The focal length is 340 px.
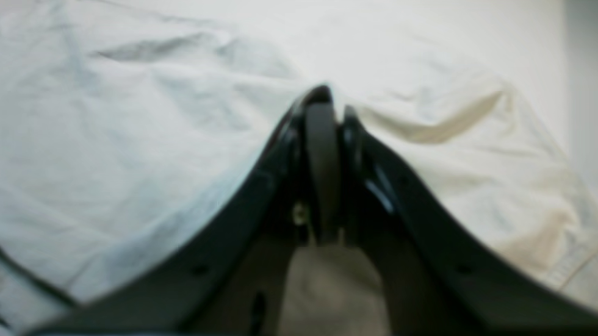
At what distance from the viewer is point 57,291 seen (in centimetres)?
23.5

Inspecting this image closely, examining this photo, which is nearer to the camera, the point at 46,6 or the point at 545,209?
the point at 545,209

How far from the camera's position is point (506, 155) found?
23.3 cm

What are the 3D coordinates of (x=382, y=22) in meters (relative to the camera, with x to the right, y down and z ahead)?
(0.091, -0.157, 0.347)

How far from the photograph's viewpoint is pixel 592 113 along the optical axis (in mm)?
242

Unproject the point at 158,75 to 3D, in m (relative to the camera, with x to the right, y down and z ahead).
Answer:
(-0.138, -0.093, 0.346)

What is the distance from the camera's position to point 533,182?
22.0 centimetres

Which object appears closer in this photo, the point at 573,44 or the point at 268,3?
the point at 573,44

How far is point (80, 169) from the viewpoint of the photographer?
0.30 m

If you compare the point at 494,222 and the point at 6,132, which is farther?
the point at 6,132

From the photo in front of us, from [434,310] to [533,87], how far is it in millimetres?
291

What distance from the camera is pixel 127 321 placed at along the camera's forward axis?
5.0 cm

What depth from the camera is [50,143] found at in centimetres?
32.2

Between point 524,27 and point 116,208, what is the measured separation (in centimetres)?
40.0

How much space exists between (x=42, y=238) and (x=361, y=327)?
22.7 cm

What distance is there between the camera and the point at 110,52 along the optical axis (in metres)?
0.38

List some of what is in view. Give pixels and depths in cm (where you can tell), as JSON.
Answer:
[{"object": "shirt", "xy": [126, 117], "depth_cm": 32.6}, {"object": "sleeve hem", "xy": [587, 267]}]

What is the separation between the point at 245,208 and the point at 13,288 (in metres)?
0.25
